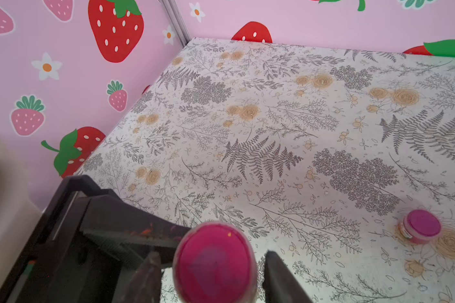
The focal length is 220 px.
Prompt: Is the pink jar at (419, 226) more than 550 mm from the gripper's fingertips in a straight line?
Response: No.

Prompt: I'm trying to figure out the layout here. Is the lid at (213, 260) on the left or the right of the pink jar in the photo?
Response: left

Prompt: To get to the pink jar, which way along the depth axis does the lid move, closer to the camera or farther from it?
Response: farther

